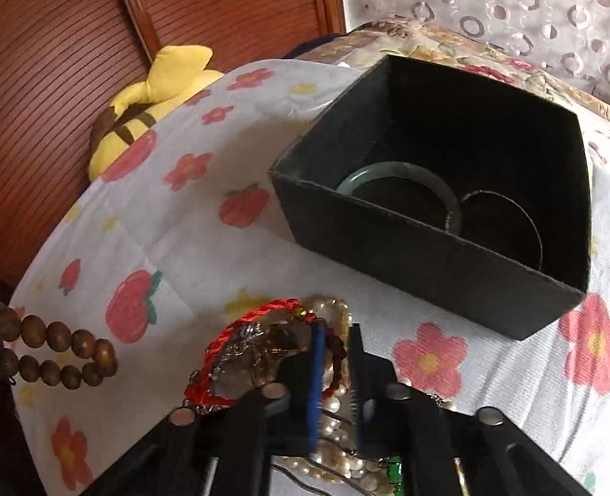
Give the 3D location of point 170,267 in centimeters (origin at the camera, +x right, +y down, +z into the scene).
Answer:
(-8.6, 1.1, 17.6)

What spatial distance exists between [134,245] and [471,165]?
242 mm

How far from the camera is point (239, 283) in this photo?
0.159 m

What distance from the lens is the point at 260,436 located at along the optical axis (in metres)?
0.061

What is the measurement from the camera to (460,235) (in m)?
0.141

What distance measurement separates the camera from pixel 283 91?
0.876ft

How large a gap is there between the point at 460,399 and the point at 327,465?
2.48 inches

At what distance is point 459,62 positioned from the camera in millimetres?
765

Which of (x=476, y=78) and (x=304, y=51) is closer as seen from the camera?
(x=476, y=78)

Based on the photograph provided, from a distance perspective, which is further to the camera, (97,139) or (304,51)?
(304,51)

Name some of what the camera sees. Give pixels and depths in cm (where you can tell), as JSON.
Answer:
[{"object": "red cord bracelet", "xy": [216, 345]}, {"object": "wavy hairpin", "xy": [318, 490], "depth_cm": 9.5}]

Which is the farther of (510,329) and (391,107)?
(391,107)

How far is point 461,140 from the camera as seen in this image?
0.544 ft

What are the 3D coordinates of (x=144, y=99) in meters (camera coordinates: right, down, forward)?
(-0.345, -0.311, 0.504)

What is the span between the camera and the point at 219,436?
0.064 metres

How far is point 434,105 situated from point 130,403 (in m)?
0.258

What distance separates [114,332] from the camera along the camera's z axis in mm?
160

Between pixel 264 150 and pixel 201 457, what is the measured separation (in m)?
0.203
